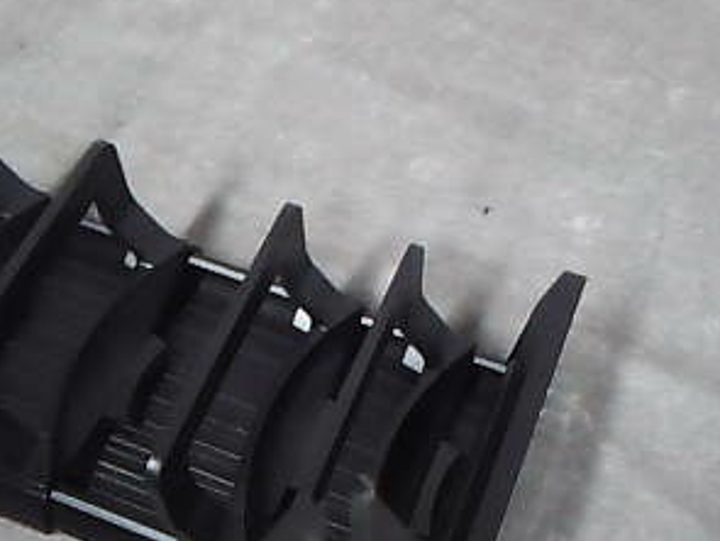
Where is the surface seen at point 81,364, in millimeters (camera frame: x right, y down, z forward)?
(-91, 31, 358)

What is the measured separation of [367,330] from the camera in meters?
0.39

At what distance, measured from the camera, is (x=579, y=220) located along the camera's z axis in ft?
1.48

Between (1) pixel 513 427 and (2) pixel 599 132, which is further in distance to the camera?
(2) pixel 599 132

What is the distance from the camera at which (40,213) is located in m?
0.40

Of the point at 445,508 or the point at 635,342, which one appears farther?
the point at 635,342

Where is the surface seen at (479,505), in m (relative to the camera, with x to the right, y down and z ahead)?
(0.037, 0.073, 0.344)

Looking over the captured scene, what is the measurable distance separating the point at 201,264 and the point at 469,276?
10.6 cm

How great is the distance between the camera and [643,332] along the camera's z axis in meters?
0.42

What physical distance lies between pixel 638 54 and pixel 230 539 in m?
0.30

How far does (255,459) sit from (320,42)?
0.23 metres

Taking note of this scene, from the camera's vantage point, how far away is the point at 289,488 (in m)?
0.35

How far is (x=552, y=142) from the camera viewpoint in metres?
0.47

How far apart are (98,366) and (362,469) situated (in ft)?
0.31

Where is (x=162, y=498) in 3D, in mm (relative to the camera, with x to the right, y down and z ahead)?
(-60, 70, 334)

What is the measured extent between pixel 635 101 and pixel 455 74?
80 mm

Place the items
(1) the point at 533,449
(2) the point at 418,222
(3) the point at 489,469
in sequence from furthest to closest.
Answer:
(2) the point at 418,222 > (1) the point at 533,449 > (3) the point at 489,469

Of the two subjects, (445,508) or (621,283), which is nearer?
(445,508)

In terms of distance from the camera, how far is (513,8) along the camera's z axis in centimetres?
52.0

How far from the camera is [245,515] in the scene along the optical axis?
34.4 cm

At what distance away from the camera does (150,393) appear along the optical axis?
379 millimetres

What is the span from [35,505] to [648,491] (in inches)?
8.18

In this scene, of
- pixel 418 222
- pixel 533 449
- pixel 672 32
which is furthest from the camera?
pixel 672 32
